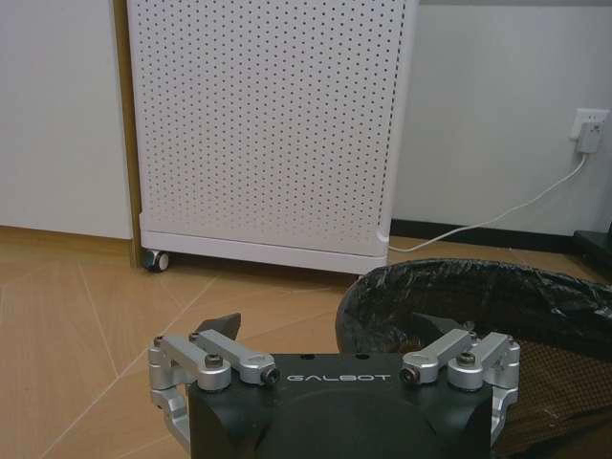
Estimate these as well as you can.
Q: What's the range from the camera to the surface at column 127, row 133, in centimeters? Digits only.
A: 79.2
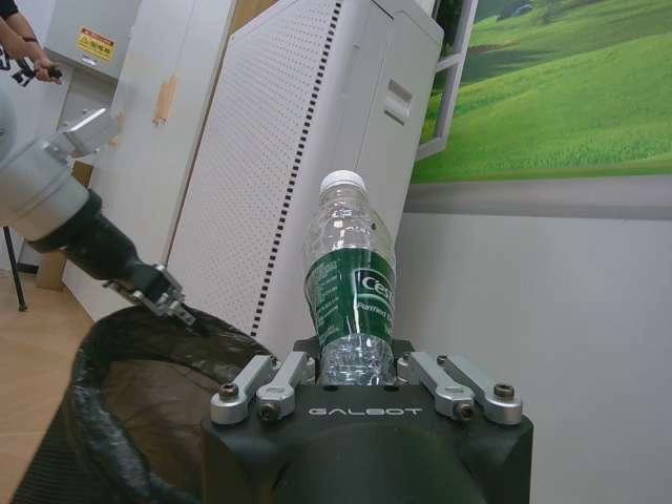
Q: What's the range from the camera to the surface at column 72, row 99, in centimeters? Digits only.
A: 240.5
